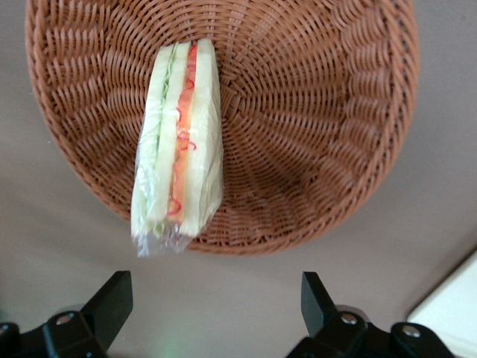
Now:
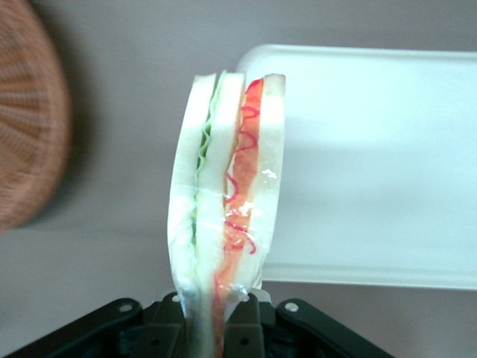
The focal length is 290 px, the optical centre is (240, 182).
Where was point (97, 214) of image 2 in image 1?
[302, 245]
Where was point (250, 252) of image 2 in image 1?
moved
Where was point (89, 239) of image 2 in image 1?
[279, 261]
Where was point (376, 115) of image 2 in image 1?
out of view
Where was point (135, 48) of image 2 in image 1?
[455, 117]
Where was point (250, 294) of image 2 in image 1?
on the gripper
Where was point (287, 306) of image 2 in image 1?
on the gripper
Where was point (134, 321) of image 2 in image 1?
on the gripper
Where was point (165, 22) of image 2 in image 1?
out of view
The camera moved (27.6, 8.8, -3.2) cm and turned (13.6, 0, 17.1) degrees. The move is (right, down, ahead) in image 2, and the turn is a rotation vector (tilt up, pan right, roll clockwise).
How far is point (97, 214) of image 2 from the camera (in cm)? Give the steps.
In image 1: (302, 245)
Lens distortion: small
With the camera's turn undone = (302, 245) rotated by (-13.6, 0, -17.1) degrees = (334, 298)
Disparity in x = 334 - 97 = 237 px
Pixels from centre = 334 - 240 = 94 px
Depth = (focal length * move right - pixels from centre * move ahead) / disparity = (290 * 27.6 - 94 * (-3.2)) / 237 = (8004 - (-300.8)) / 237 = 8304.8 / 237 = 35.0 cm
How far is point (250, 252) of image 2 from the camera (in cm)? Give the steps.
In image 1: it moved, so can't triangulate
Depth ~ 11.5 cm
